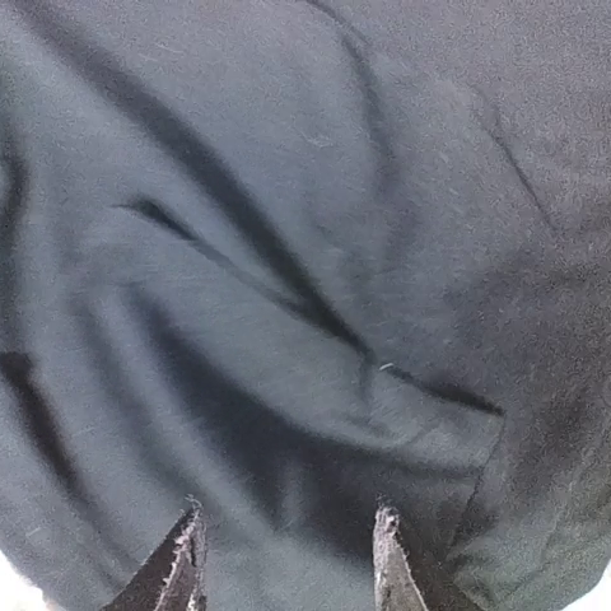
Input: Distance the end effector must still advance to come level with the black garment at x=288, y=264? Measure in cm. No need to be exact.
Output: 10
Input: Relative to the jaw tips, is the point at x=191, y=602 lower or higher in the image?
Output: lower
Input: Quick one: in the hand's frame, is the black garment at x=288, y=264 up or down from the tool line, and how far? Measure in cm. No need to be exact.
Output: up 3
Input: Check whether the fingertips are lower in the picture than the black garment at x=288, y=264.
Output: yes
